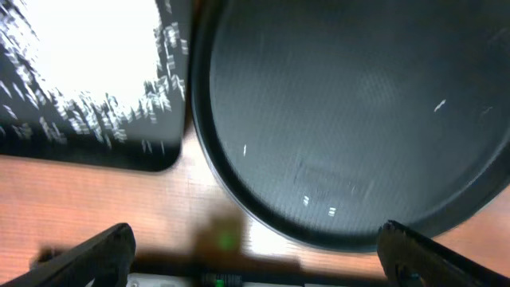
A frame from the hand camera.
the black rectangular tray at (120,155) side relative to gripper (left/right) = Left.
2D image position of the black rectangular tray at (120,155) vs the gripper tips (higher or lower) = Higher.
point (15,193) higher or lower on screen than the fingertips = Higher.
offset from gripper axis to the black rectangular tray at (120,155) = Left by 13.8 cm; down by 5.3 cm.
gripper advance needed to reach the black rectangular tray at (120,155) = 15.7 cm.
